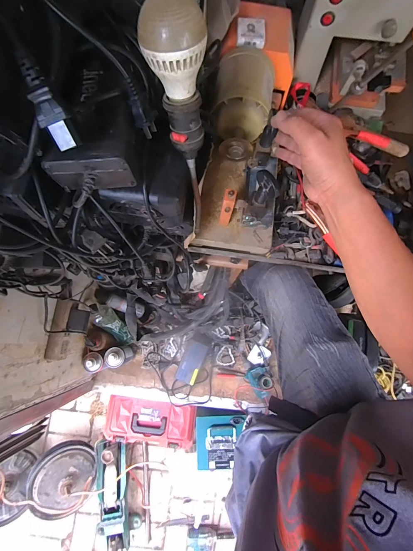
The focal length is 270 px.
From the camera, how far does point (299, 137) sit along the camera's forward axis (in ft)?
0.965

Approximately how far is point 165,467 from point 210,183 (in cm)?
125.9

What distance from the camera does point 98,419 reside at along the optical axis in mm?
1227

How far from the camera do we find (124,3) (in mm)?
296

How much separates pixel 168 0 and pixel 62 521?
66.42 inches

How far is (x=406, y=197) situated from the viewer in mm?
1114

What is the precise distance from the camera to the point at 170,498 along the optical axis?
117.1 cm

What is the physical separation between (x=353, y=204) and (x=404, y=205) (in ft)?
3.510

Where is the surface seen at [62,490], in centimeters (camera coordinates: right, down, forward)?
(-56.8, 85.0, 104.9)

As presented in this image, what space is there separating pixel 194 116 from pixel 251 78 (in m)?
0.235

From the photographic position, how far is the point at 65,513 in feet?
3.534

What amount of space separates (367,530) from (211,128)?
55.4cm

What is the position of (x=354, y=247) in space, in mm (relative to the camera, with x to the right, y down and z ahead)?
(178, -33, 319)

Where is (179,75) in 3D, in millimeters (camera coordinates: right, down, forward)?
(-24, -178, 237)

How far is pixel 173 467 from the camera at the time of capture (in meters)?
1.196

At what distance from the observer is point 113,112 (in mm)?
263

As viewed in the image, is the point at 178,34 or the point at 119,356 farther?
the point at 119,356

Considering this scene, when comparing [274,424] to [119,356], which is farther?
[119,356]

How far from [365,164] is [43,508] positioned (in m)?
1.564

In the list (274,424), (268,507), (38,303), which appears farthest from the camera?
(38,303)

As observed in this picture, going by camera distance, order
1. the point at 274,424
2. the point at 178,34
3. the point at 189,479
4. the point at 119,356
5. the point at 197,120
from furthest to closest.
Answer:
the point at 189,479
the point at 119,356
the point at 274,424
the point at 197,120
the point at 178,34

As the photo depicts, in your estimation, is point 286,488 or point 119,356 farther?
point 119,356

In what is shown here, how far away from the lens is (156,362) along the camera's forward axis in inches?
39.06
